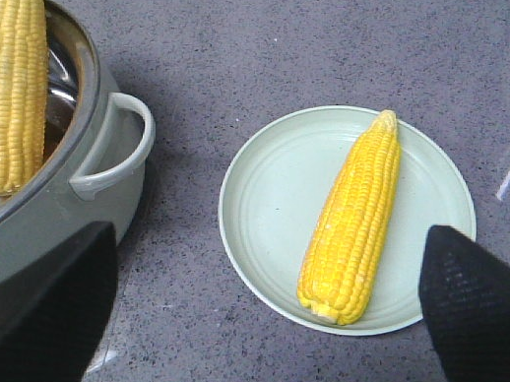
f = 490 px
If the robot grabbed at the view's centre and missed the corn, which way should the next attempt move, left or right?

right

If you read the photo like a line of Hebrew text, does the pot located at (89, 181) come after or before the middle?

after

